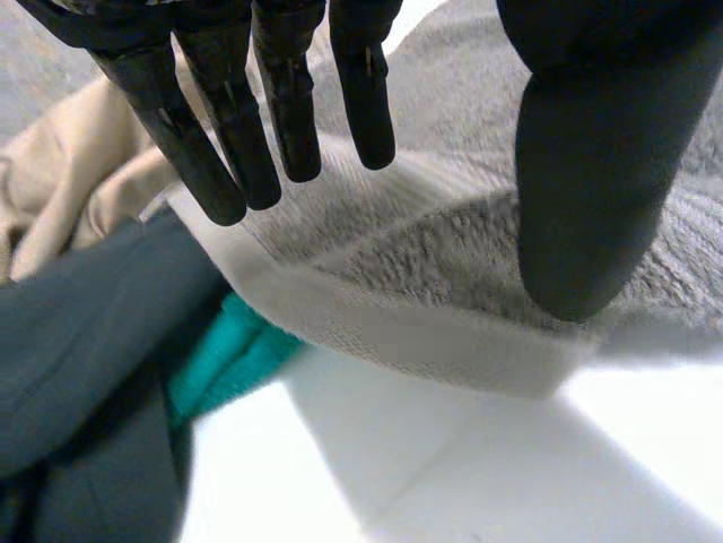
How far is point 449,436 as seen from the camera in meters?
0.15

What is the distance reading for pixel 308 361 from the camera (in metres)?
0.20

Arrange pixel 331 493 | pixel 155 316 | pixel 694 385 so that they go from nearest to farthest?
pixel 694 385 → pixel 331 493 → pixel 155 316

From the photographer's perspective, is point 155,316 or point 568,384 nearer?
point 568,384

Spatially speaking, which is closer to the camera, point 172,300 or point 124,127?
point 172,300

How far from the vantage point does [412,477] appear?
0.15 metres

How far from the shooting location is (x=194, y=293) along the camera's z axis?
0.652 ft

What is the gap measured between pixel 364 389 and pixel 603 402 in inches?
3.38

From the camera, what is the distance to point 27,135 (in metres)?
0.41

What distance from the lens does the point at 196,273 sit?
0.20m

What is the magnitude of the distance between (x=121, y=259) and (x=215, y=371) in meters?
0.07

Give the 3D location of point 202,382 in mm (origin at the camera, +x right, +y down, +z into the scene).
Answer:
(-73, 49, 201)

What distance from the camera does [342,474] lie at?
160 mm

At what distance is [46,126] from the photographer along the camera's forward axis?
40.4cm

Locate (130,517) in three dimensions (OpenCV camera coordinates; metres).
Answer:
(-0.091, 0.095, 0.172)

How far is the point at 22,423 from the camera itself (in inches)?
6.48

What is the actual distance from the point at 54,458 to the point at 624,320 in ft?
0.72

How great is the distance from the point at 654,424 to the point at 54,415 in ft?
0.67

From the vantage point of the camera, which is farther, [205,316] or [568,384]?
[205,316]

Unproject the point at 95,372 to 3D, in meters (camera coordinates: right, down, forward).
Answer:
(-0.106, 0.039, 0.175)

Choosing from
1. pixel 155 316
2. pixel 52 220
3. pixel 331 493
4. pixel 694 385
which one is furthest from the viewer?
pixel 52 220

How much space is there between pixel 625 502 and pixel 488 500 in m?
0.04

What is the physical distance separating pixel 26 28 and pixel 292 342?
0.50 metres
